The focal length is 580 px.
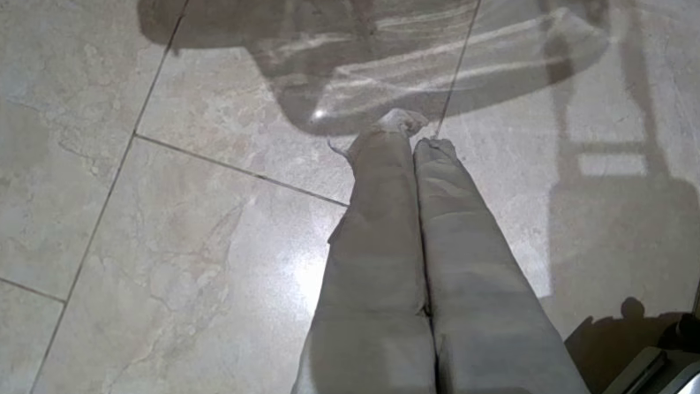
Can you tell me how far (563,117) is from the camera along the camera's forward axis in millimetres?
636

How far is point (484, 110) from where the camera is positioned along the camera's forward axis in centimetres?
63.9

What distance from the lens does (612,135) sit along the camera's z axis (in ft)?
2.073

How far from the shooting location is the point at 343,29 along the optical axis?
65.3 cm

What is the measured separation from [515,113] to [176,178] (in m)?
0.381

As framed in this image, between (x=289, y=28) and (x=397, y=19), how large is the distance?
0.405 feet

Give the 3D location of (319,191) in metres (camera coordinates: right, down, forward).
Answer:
(-0.034, -0.007, 0.630)

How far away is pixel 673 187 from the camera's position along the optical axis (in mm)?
623

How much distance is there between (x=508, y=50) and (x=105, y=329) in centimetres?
53.4

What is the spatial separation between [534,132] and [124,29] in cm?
47.7

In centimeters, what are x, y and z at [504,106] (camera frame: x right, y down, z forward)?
(17.2, -10.2, 63.9)

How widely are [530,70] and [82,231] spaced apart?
1.721ft

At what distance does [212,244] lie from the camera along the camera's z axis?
0.623 meters

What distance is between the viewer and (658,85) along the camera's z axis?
2.094 feet

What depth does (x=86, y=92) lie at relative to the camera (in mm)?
645

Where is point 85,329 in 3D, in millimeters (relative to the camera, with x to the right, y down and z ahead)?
(-278, 139, 612)

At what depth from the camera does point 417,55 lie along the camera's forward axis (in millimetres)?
648

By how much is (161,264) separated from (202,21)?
0.276 metres
